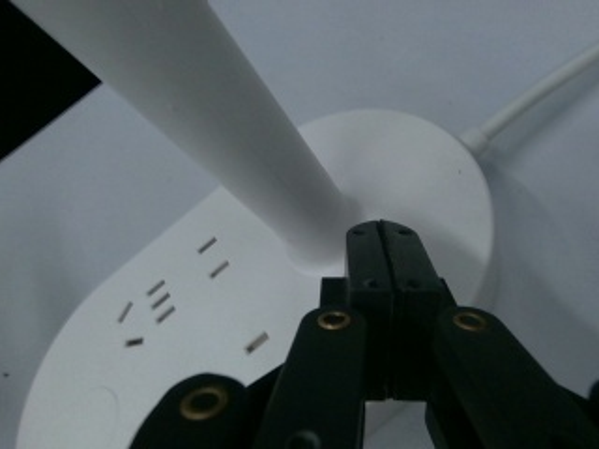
As for the spot at pixel column 262, row 152 and the spot at pixel column 111, row 137, the farther away is the spot at pixel column 111, row 137.
The spot at pixel column 581, row 94 sits 14.8cm from the camera.
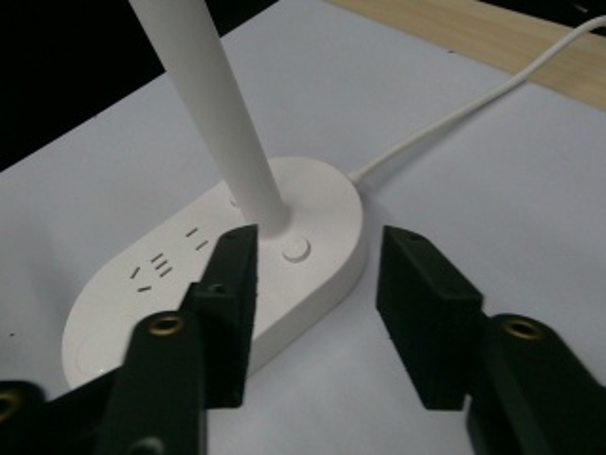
As for the round button seen at column 294, row 249 and the spot at pixel column 506, row 65, the farther away is the spot at pixel column 506, row 65.
The spot at pixel column 292, row 103 sits 34.0cm from the camera.
